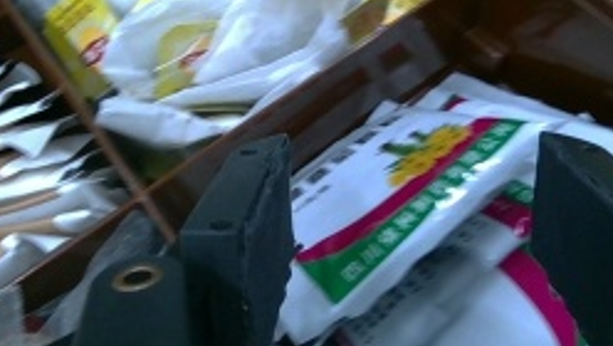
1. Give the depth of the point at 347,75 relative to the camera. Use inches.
roughly 6.1 in
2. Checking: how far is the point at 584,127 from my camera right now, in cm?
roughly 14.9 cm
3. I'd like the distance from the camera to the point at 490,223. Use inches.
roughly 5.0 in
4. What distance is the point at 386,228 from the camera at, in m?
roughly 0.133 m
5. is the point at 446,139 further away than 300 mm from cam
no
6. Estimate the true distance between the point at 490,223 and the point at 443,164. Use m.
roughly 0.022 m
